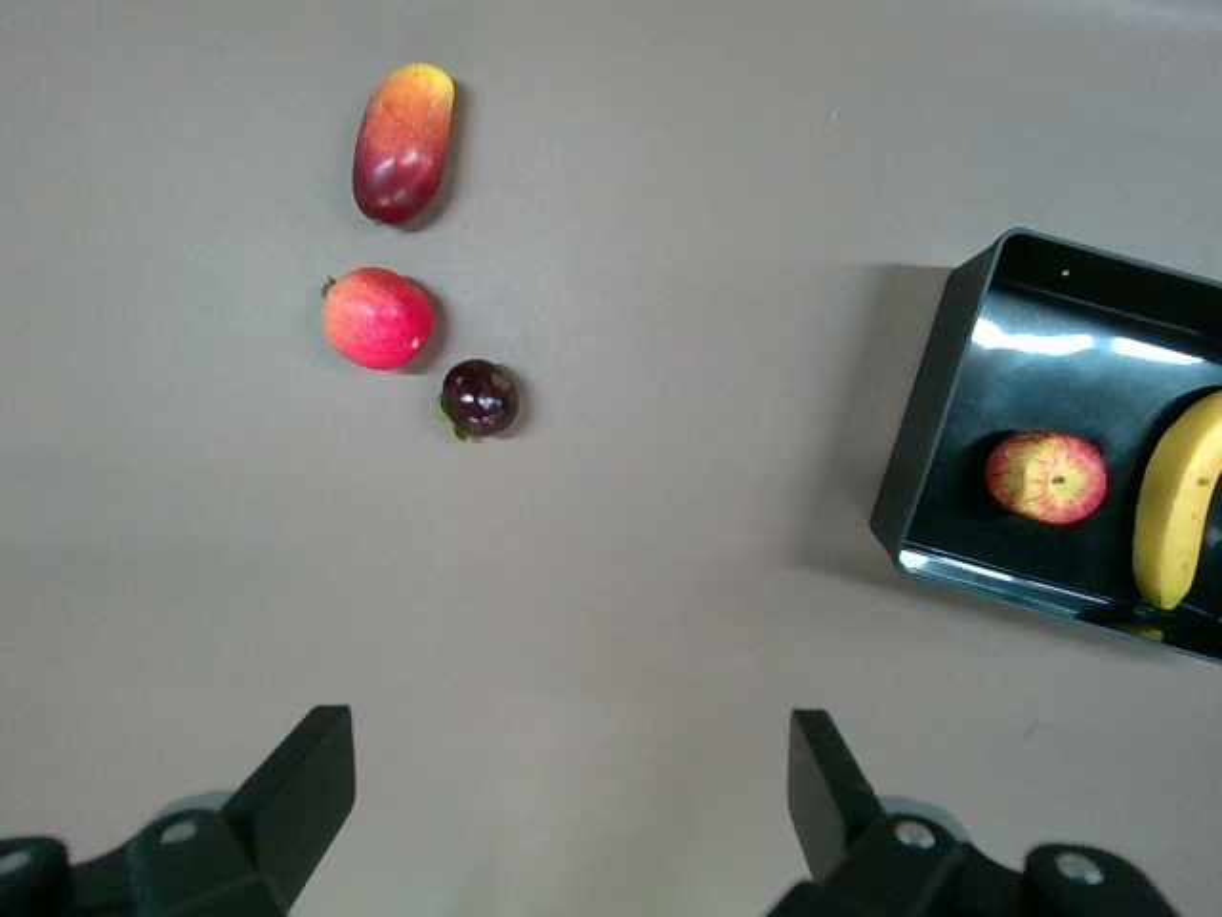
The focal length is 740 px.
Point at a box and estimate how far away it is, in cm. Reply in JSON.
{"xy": [927, 449], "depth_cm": 51.3}
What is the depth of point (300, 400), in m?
0.62
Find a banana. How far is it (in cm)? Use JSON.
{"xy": [1179, 501], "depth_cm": 54.6}
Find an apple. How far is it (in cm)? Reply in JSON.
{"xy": [1047, 474], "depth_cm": 52.3}
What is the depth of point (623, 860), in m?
0.66
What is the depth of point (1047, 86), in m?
0.56
